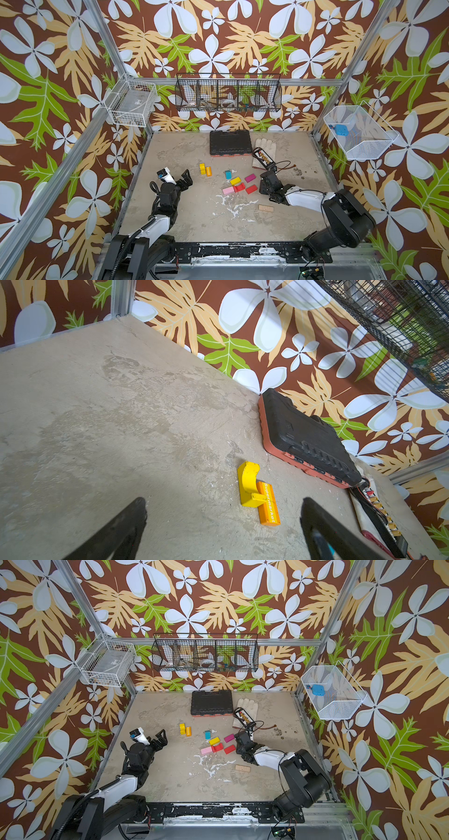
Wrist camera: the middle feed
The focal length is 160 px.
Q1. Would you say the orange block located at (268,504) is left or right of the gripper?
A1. Right

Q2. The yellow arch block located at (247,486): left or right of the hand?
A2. Right

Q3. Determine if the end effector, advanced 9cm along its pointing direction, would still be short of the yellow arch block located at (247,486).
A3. Yes

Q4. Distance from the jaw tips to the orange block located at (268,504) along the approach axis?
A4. Approx. 10.2cm

